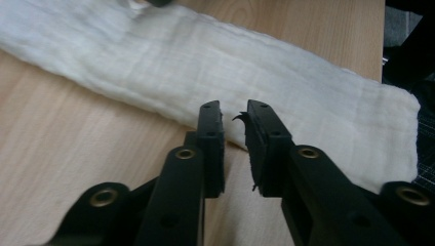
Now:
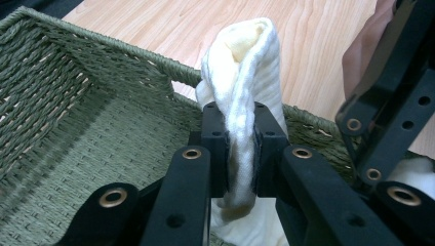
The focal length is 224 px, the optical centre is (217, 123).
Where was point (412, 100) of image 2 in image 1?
moved
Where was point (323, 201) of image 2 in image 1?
on the gripper
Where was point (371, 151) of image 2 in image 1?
moved
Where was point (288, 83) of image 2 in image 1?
out of view
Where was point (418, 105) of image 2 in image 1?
moved
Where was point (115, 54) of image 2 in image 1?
out of view
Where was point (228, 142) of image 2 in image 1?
on the gripper
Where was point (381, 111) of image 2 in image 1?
moved
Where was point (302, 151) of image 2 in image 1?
on the gripper
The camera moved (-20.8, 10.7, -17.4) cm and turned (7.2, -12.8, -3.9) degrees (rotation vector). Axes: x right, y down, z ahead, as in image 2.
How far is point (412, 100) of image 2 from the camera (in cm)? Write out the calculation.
In image 1: it moved, so can't triangulate
Depth by eye ≈ 8.4 cm
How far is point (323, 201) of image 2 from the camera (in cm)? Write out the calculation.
In image 1: it moves with the camera, so can't triangulate
Depth by eye ≈ 5.5 cm
